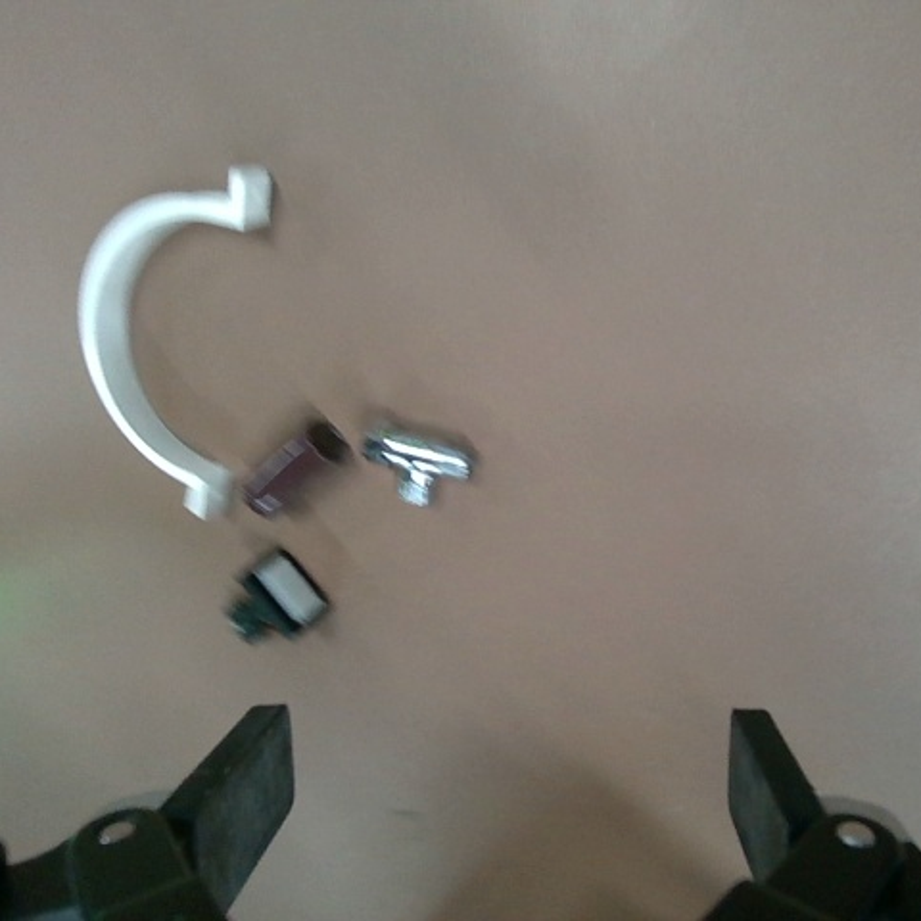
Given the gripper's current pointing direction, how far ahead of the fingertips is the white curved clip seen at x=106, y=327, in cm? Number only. 27.3
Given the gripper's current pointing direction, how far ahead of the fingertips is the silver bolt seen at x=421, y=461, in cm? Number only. 24.3
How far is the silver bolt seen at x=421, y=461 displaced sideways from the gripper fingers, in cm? left 6.3
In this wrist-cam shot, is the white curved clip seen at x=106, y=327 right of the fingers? no
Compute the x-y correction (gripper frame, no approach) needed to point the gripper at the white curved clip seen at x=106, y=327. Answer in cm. left 25.0, up 12.1
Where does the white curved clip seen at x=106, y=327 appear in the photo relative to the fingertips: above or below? above
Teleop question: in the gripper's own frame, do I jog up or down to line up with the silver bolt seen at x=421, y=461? up
